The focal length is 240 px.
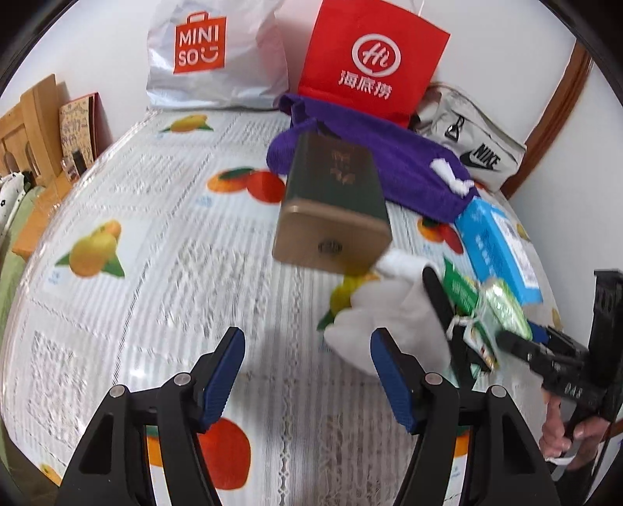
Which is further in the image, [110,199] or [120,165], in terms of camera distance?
[120,165]

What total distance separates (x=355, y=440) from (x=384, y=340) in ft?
0.314

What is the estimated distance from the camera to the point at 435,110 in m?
0.364

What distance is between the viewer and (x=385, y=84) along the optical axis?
0.314 meters

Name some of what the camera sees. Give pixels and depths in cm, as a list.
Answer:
- fruit-print tabletop (136, 234): 17.1 cm

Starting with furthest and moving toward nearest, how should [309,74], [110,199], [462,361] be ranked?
1. [309,74]
2. [110,199]
3. [462,361]

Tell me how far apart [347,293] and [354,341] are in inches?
2.49

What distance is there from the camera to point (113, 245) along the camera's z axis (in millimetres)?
159

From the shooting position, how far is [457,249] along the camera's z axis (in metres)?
0.272

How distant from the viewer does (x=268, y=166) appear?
25.6cm

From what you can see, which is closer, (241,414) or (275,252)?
(241,414)

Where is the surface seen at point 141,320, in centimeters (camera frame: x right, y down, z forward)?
(-11.9, 3.6, 13.8)

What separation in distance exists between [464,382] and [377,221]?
15.1 cm

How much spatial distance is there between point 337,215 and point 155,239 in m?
0.152

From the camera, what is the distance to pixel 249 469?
109 mm

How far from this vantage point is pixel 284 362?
153 mm

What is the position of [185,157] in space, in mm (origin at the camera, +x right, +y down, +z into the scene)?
(-146, -135, 237)

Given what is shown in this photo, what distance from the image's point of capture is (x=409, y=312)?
136 mm
